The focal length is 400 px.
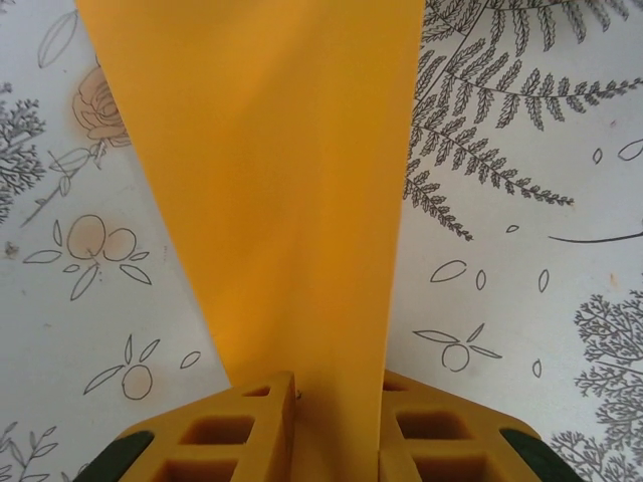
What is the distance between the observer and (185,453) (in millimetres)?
59

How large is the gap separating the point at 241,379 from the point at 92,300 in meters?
0.046

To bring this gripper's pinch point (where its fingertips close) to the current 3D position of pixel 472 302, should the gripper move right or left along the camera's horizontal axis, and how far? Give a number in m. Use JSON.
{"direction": "right", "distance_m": 0.037}

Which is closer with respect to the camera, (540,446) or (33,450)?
(540,446)

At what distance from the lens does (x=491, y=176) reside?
105 mm

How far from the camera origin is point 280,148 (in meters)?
0.103

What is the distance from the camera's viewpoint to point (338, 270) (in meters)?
0.091

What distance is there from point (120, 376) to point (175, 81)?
0.080 metres

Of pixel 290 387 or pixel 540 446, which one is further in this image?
pixel 290 387

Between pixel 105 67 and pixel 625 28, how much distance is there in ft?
0.487

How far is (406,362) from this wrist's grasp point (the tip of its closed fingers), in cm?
2.1

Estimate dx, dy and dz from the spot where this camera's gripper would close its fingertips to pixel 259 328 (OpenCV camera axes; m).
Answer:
(-0.016, -0.014, 0.002)

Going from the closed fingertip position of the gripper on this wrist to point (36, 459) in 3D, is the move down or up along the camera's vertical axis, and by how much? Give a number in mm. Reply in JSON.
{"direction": "down", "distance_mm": 19}

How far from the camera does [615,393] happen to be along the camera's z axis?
0.303 ft

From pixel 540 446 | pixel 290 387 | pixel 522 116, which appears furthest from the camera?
pixel 522 116

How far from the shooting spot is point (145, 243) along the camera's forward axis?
0.352ft

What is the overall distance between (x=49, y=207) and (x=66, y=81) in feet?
0.131

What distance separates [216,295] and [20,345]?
0.182 ft

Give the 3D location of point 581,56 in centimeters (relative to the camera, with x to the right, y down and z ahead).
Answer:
(7.4, -5.2, 11.0)

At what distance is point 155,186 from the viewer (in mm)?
106

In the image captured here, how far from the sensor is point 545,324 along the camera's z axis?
96mm

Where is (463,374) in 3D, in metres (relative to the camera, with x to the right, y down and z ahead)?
(0.035, 0.032, 0.095)

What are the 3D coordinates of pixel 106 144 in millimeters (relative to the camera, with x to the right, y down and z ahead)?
(-61, -28, 114)

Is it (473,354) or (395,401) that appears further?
(473,354)

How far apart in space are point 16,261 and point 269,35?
9.5 centimetres

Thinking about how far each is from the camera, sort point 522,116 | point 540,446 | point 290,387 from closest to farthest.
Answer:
point 540,446 → point 290,387 → point 522,116

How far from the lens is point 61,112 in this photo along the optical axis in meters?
0.118
